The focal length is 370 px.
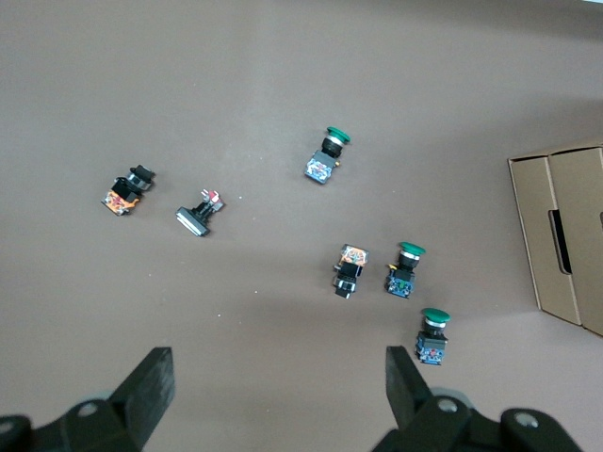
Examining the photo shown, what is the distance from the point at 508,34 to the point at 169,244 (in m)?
0.59

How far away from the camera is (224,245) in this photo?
550 mm

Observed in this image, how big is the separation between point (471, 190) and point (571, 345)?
0.965 ft

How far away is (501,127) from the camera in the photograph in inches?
21.43

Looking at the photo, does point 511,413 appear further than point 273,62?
No

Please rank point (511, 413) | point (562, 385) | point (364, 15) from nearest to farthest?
point (511, 413), point (364, 15), point (562, 385)

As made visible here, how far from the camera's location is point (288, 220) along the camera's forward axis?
0.55 meters

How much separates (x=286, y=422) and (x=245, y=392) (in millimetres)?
81

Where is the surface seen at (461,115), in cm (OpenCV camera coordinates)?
(23.5, -16.8, 54.2)

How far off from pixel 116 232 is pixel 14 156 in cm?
18.4

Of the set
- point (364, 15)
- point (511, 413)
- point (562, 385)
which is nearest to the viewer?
point (511, 413)

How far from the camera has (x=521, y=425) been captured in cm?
9.4

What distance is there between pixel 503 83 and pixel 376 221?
28.1 centimetres

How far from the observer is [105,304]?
55.4 cm

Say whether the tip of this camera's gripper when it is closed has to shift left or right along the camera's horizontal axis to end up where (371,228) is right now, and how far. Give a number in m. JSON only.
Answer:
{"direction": "right", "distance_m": 0.113}

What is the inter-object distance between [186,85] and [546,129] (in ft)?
1.78

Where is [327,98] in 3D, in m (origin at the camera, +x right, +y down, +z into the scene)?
(0.035, -0.191, 0.538)

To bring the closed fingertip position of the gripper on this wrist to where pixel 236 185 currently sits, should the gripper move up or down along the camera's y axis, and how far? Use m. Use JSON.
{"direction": "up", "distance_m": 0.123}

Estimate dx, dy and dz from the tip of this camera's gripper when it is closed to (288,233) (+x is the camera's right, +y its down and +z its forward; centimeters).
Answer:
(-1.2, -5.1, 38.6)

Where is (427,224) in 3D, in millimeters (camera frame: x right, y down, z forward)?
(187, -4, 553)

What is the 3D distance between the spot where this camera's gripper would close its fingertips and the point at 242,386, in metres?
0.45

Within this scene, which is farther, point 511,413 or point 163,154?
point 163,154

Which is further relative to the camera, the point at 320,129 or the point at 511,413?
the point at 320,129

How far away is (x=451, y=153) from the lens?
54.6 centimetres

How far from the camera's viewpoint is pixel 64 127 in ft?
1.75

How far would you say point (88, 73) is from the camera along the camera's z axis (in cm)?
53.0

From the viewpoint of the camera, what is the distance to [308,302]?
558 millimetres
